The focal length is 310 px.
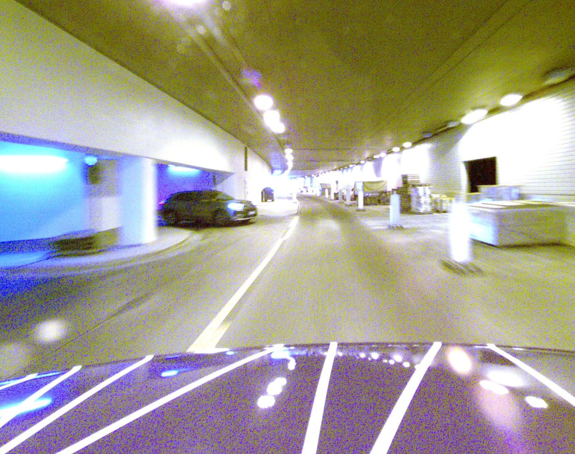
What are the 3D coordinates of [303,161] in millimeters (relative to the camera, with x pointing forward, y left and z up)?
(34271, -2023, 7456)

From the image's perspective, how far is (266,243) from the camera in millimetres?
9514

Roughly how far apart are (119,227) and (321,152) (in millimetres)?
19195

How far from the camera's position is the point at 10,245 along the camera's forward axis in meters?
8.98

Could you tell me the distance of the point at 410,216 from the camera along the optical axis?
1456 centimetres

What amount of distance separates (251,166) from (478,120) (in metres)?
15.8

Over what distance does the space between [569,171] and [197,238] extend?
11.8 metres

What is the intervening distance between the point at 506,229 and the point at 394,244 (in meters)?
2.83

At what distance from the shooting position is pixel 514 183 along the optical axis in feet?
32.7

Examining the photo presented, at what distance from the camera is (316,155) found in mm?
27817

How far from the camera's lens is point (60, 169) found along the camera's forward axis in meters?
8.68

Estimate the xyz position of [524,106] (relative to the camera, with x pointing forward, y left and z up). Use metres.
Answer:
(9.01, -8.13, 4.08)

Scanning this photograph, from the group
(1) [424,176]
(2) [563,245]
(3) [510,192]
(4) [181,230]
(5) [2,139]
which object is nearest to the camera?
(5) [2,139]

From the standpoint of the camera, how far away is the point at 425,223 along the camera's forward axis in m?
12.0

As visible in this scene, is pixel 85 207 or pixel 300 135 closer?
pixel 85 207

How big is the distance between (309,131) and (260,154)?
37.9ft

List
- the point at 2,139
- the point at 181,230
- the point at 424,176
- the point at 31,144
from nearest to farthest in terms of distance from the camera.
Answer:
the point at 2,139, the point at 31,144, the point at 181,230, the point at 424,176

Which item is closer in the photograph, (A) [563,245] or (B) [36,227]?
(A) [563,245]

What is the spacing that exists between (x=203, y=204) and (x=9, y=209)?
5.65 meters

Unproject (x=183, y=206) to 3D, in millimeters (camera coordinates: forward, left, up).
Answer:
(13869, 4242, 949)

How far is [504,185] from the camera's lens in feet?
34.5

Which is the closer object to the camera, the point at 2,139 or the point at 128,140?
the point at 2,139

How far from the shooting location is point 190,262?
7.82 m
